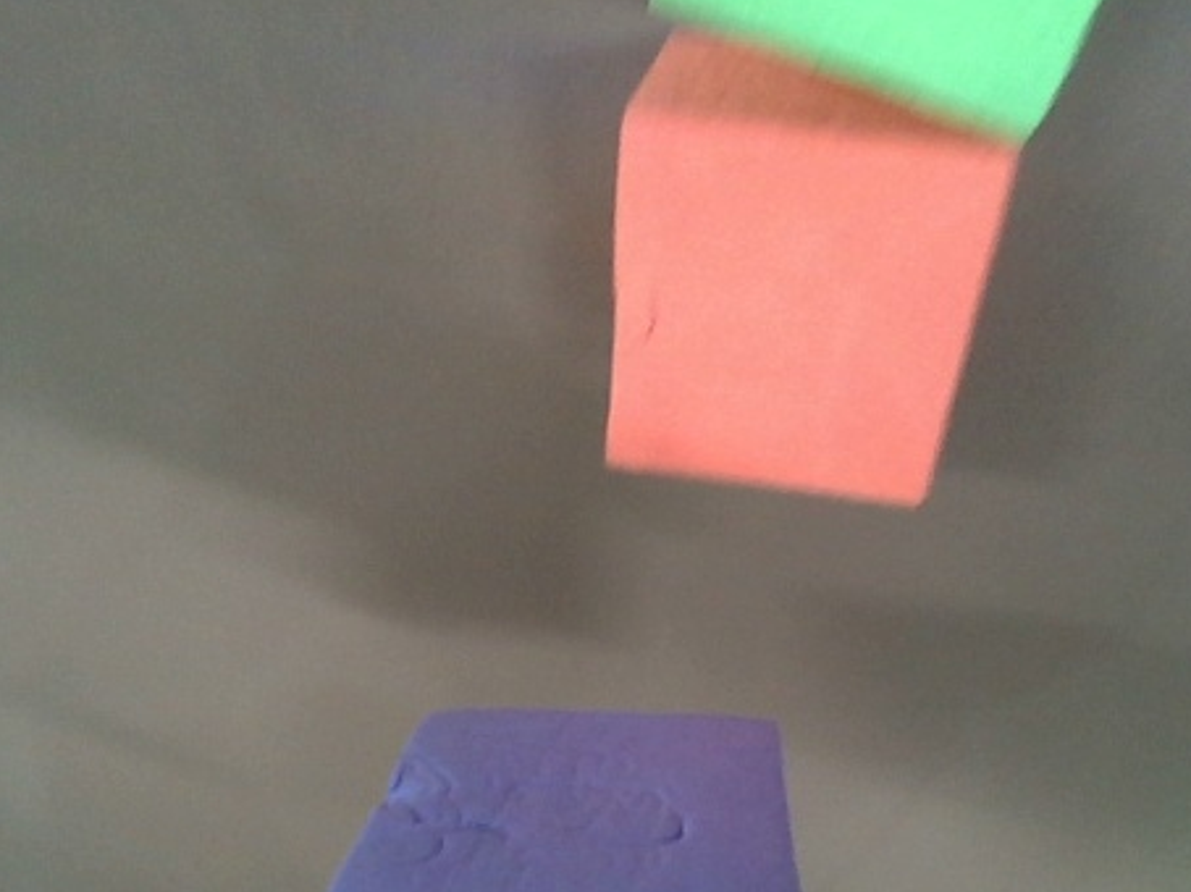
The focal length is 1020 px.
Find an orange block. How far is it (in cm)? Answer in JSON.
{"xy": [806, 224], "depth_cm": 15.6}
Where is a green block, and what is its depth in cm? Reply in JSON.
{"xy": [969, 32], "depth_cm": 13.6}
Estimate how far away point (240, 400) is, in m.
0.26
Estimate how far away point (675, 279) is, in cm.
16.4
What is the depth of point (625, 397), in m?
0.18
